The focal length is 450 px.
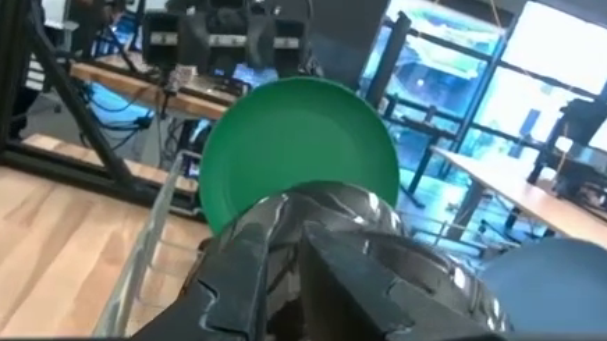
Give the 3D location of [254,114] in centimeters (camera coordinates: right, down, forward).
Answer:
(-6.3, -7.0, 56.3)

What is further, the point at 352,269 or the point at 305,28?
the point at 305,28

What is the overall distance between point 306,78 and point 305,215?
1.054ft

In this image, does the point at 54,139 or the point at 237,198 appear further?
the point at 54,139

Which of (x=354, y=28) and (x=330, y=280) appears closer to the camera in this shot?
(x=330, y=280)

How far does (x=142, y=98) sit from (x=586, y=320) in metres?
1.83

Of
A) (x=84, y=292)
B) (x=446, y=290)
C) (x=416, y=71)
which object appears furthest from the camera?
(x=416, y=71)

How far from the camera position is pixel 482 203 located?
4.11 metres

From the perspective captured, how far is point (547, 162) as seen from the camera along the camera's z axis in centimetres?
402.2

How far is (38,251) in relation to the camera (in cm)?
50.8

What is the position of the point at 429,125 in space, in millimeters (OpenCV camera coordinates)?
(1260, -455, 4759)

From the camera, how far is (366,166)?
572 millimetres

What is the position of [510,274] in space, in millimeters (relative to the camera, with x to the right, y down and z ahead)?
(250, 127, 582)

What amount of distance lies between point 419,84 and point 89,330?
463.9cm

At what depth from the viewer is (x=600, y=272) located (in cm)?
49.8

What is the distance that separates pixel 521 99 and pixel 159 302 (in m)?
4.97

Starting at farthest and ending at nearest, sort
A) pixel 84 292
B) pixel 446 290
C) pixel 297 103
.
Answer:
pixel 297 103 > pixel 84 292 > pixel 446 290

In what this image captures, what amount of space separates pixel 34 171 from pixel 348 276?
0.74m

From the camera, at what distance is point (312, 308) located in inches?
3.61

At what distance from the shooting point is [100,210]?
0.65 metres

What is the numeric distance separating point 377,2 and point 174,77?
128.54 inches

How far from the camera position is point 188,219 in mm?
740

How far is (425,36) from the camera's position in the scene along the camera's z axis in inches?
188.99
